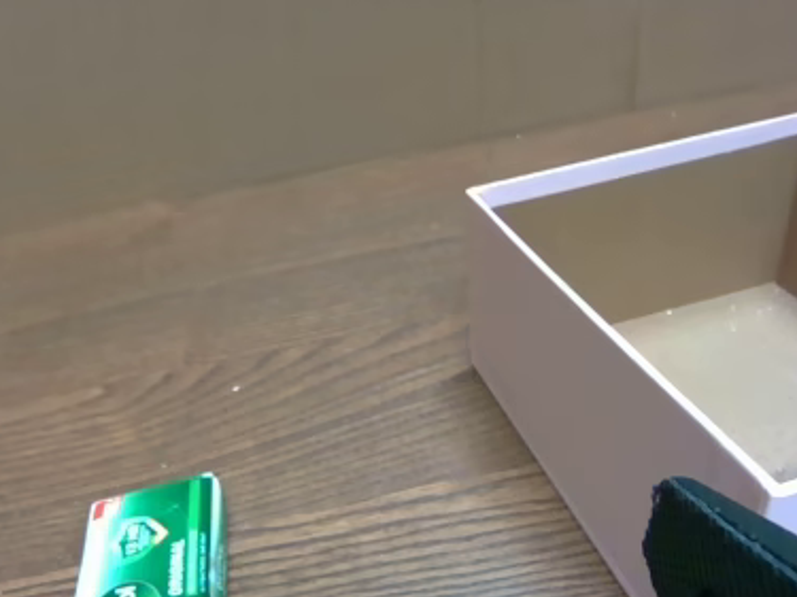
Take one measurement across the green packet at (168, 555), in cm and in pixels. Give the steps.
Real size ≈ 5.4 cm
Edges: (83, 555), (224, 555)
Apparent size = 224 - 83 = 141 px
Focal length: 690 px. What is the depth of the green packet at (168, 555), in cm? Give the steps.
Distance from the camera = focal length · real size / apparent size = 690 · 5.4 / 141 = 26.4 cm
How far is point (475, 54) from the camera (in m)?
0.589
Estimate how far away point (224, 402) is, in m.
0.370
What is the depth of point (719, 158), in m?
0.324
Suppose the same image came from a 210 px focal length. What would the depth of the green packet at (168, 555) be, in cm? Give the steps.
Distance from the camera = focal length · real size / apparent size = 210 · 5.4 / 141 = 8.0 cm
